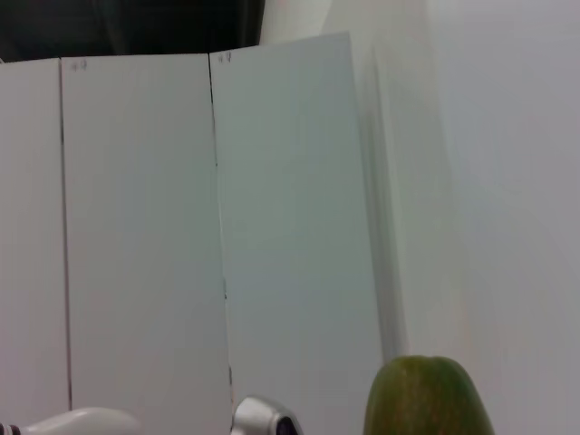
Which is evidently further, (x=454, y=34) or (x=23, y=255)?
(x=23, y=255)

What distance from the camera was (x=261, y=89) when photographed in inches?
55.51

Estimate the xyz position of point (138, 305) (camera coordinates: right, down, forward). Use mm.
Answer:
(-405, 221, 1410)

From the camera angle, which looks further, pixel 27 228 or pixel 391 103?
pixel 27 228

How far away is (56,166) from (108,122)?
0.569 ft

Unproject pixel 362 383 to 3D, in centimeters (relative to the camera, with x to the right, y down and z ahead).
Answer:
(15.8, 39.0, 130.9)

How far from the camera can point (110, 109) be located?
144.4cm

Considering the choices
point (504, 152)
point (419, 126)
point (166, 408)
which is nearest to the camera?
point (504, 152)

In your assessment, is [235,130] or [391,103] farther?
[235,130]

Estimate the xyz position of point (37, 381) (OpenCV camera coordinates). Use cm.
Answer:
(-64.9, 40.8, 139.1)

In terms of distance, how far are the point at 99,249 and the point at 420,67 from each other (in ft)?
3.000

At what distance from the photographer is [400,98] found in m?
1.130

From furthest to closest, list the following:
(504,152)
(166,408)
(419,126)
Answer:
(166,408)
(419,126)
(504,152)

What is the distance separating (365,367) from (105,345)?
656mm

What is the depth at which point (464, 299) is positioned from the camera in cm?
88.0

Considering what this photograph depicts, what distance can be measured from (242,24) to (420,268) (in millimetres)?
2723

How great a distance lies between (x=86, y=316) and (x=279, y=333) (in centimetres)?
49.6

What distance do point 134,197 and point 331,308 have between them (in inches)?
22.96

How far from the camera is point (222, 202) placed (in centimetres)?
140.8

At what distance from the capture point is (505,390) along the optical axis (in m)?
0.762

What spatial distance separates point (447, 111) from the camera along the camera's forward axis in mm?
884

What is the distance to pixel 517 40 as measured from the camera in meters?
0.675

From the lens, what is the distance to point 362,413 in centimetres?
130.3
